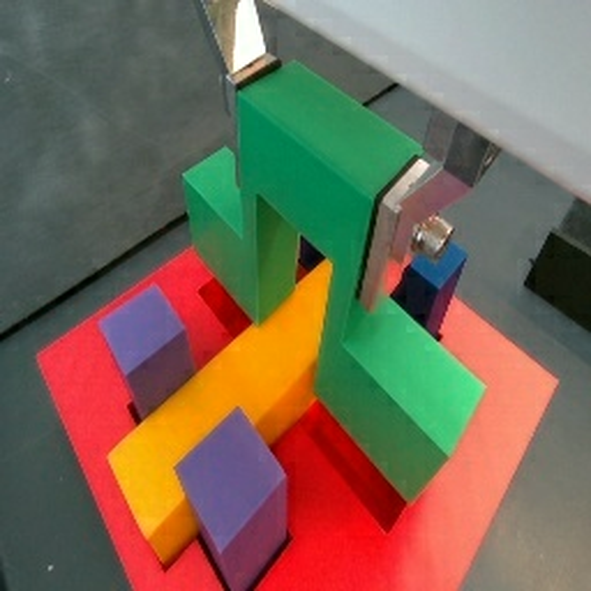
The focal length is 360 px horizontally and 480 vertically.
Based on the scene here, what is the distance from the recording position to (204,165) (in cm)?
20.4

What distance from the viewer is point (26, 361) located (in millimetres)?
286

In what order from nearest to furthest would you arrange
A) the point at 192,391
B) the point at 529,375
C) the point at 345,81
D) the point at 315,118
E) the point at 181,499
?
the point at 315,118 < the point at 181,499 < the point at 192,391 < the point at 529,375 < the point at 345,81

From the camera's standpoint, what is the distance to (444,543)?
0.171 m

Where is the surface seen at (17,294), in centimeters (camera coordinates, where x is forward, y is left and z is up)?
(29.8, 22.6, 0.2)

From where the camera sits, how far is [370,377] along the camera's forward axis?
0.475 ft

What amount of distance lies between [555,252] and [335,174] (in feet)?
0.930

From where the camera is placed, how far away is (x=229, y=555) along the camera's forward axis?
4.95 inches

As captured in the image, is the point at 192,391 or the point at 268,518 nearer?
the point at 268,518

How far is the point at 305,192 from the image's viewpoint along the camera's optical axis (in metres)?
0.129

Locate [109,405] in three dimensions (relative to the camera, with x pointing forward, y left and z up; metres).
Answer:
(0.205, 0.102, -0.046)

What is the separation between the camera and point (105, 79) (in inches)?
13.26

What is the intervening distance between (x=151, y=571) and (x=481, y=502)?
16.1cm

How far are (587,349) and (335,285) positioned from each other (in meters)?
0.282

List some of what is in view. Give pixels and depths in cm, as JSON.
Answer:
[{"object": "blue block", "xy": [432, 282], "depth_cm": 18.2}, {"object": "red board", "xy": [520, 439], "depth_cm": 19.8}, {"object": "long yellow bar", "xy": [241, 393], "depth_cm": 18.0}]

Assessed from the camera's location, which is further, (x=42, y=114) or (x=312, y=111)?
(x=42, y=114)

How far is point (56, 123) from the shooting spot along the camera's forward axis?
0.316 meters

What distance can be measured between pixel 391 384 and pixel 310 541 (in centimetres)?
7.4
